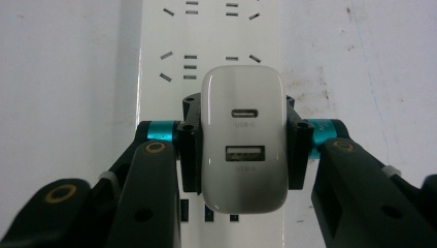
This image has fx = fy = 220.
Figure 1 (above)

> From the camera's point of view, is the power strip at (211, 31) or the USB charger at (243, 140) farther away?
Farther: the power strip
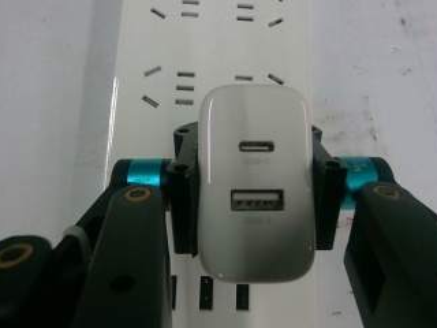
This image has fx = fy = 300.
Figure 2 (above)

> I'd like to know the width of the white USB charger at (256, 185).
Approximately 1.3 in.
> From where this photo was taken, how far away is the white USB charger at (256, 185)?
It's roughly 3.4 in from the lens.
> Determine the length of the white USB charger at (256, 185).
I'd put the white USB charger at (256, 185) at 2.3 in.
